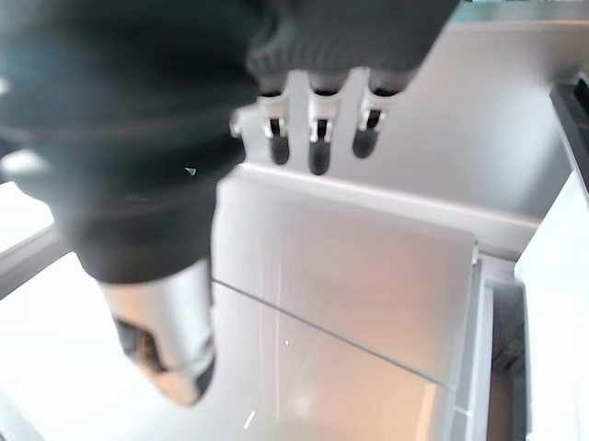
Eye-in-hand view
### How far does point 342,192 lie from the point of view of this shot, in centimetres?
105.0 cm.

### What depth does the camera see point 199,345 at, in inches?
4.1 in.

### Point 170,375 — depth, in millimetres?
103 mm.

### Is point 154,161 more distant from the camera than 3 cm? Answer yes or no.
Yes.

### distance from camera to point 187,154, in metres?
0.069 m.

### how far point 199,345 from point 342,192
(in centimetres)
99.9 cm.

